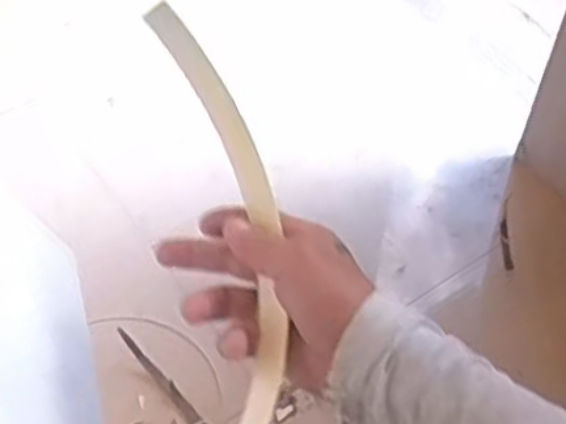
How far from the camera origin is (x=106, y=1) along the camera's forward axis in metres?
1.45

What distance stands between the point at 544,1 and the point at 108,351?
971 mm

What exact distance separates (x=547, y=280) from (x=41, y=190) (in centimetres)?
69.9

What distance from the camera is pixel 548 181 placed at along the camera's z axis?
3.923 ft

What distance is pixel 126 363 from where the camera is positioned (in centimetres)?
100.9

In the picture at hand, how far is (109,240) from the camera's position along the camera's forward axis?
1.16m

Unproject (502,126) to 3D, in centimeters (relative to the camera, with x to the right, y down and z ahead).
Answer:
(32.7, -12.8, 127.3)

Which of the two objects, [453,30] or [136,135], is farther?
[453,30]

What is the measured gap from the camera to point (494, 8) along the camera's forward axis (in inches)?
58.28

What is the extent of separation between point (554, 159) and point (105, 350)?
0.65 meters

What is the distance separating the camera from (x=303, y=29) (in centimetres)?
143.6

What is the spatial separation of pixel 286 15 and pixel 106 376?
71.9cm

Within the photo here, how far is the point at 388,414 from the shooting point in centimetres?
44.3

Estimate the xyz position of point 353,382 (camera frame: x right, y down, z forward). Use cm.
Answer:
(3.6, 8.9, 44.7)

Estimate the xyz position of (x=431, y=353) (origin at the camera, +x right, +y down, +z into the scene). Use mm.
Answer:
(76, 73, 439)

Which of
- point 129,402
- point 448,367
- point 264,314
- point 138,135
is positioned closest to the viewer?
point 448,367

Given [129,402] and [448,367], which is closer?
[448,367]

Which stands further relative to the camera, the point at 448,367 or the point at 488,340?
the point at 488,340

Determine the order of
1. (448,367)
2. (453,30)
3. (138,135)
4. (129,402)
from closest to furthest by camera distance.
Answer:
(448,367), (129,402), (138,135), (453,30)

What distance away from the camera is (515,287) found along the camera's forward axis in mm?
1148

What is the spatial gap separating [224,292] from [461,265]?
28.31 inches

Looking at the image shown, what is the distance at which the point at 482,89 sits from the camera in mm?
1292

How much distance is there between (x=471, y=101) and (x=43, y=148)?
62.9 cm
